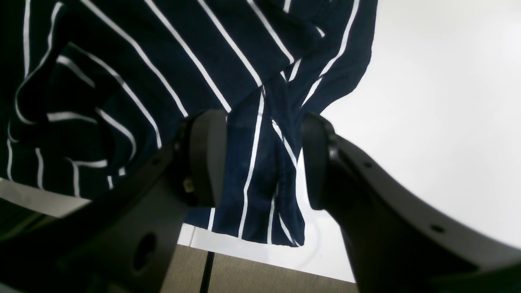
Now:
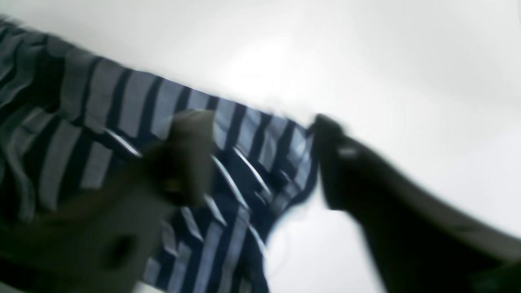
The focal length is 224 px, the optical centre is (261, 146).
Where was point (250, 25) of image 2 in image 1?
out of view
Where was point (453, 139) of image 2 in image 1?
out of view
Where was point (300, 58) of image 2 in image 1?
out of view
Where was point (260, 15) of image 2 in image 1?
out of view
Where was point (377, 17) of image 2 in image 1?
out of view
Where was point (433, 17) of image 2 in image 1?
out of view
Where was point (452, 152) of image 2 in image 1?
out of view
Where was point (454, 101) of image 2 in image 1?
out of view
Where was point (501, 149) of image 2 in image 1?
out of view
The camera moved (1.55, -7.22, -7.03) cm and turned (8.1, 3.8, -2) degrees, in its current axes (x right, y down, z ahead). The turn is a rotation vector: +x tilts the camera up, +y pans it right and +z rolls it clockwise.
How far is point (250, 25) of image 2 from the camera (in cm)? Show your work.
Same point in image 1: out of view, so can't triangulate
Depth ≈ 21.7 cm
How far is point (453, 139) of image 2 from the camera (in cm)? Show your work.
Same point in image 1: out of view, so can't triangulate
Depth ≈ 26.5 cm
